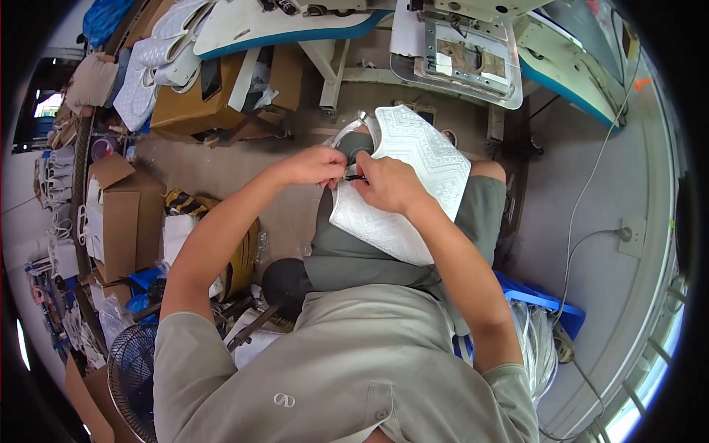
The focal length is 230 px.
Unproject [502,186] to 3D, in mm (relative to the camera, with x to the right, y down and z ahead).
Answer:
(373, -99, 445)

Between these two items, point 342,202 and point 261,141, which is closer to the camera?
point 342,202

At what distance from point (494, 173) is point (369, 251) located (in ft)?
1.219

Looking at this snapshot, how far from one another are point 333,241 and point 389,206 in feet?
0.506

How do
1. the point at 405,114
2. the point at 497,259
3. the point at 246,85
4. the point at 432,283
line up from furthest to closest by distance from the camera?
the point at 497,259 → the point at 246,85 → the point at 405,114 → the point at 432,283

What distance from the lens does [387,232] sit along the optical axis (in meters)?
0.420

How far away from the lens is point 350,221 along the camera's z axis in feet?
1.375

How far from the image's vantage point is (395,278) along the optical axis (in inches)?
16.19

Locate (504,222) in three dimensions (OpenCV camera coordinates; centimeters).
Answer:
(74.7, -2.7, 88.9)

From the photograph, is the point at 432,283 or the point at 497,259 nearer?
the point at 432,283

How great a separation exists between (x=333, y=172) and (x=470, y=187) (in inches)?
12.27

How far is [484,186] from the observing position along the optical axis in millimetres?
438

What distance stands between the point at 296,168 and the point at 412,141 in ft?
0.879

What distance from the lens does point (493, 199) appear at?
16.95 inches

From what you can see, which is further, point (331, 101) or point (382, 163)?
point (331, 101)

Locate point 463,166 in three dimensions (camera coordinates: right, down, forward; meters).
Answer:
(0.275, -0.144, 0.473)

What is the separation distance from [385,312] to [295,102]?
91.2cm

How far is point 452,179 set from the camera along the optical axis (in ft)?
1.497

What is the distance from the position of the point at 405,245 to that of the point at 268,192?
0.262 meters

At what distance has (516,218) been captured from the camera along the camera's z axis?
2.822 feet

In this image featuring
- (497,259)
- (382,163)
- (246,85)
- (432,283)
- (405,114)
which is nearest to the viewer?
(382,163)

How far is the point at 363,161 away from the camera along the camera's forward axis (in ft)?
1.217

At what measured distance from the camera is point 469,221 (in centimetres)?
43.7
